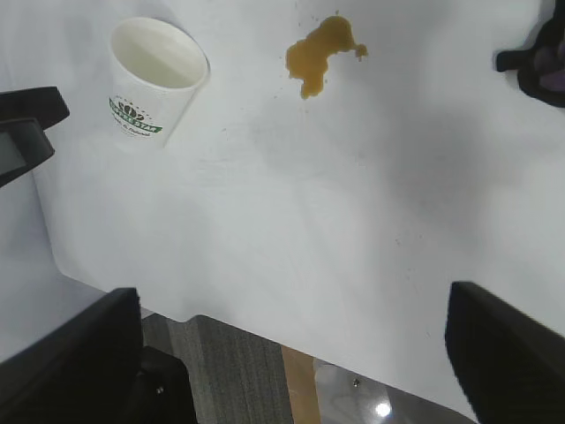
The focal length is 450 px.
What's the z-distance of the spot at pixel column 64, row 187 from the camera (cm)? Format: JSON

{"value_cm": 67.4}

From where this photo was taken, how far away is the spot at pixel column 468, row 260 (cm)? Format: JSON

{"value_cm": 29.7}

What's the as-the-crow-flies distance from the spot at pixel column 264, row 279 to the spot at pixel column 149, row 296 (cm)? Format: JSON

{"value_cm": 22.1}

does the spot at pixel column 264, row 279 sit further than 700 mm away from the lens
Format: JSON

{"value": false}

